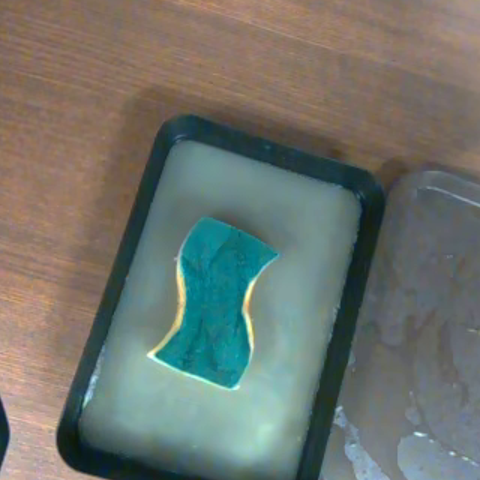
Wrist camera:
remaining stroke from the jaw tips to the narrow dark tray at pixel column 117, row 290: 25.1 cm.
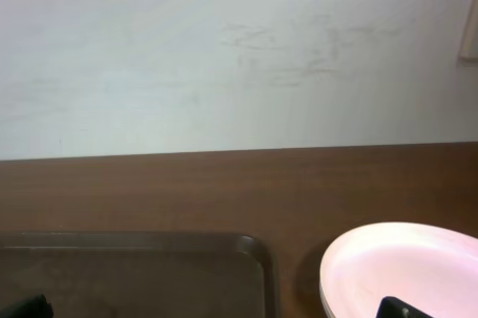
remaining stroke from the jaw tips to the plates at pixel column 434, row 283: 17.1 cm.
